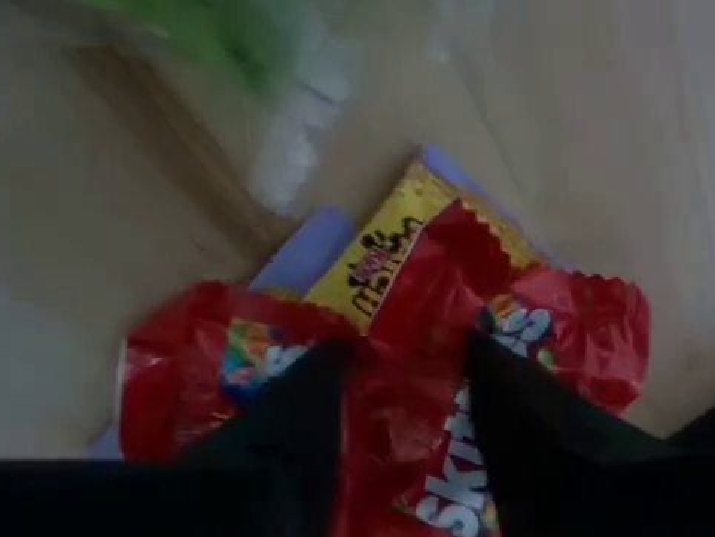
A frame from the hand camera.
the surface at (677, 227) depth (from camera) (cm)	12.4
depth reading for the surface at (464, 112) (cm)	9.6
measured depth of the surface at (20, 90) (cm)	7.6
the red packet near (596, 336) depth value (cm)	9.8
dist the surface at (81, 272) to the red packet near (596, 336) (cm)	10.2
